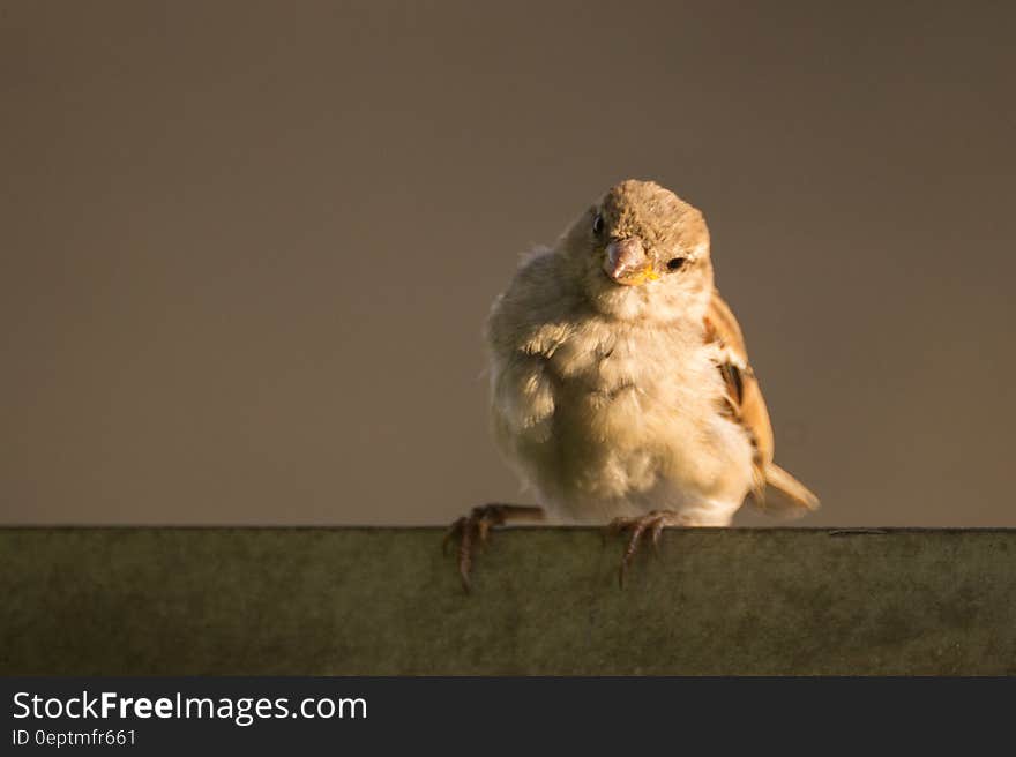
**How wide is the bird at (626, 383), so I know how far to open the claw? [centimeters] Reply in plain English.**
The estimated width of the bird at (626, 383) is 5.7 centimetres.

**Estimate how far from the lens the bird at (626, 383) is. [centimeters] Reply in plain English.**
The z-distance from the camera to the bird at (626, 383) is 41.8 centimetres.

